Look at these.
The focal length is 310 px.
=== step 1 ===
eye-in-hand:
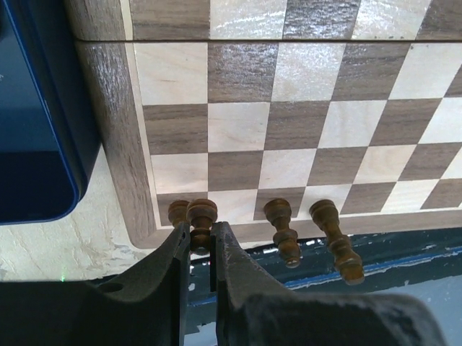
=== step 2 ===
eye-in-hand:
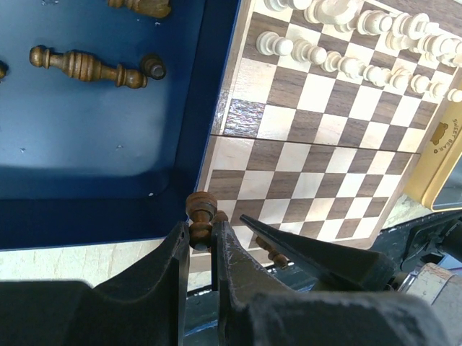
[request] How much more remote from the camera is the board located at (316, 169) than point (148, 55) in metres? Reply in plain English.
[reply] Depth-wise, the board located at (316, 169) exceeds point (148, 55) by 0.096 metres.
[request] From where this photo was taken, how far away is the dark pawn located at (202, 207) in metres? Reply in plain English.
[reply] The dark pawn located at (202, 207) lies at roughly 0.148 metres from the camera.
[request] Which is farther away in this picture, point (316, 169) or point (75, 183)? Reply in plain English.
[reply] Between point (75, 183) and point (316, 169), the one that lies farther from the camera is point (316, 169).
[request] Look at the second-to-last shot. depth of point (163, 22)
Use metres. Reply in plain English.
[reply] From the look of it, point (163, 22) is 0.122 metres from the camera.
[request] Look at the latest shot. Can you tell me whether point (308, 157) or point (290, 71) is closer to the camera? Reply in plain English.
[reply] Looking at point (308, 157) and point (290, 71), what sits nearer the lens is point (290, 71).
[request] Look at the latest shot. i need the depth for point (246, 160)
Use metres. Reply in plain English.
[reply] Along the camera's viewing axis, point (246, 160) is 0.261 metres out.
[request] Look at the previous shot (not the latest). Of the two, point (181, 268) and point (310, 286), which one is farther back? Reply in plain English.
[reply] Measured from the camera, the farther of point (181, 268) and point (310, 286) is point (310, 286).
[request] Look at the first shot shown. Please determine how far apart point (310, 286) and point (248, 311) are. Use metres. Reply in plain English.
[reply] Point (248, 311) lies at a distance from point (310, 286) of about 0.307 metres.
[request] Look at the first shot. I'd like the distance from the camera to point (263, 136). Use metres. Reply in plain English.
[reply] From the look of it, point (263, 136) is 0.165 metres from the camera.
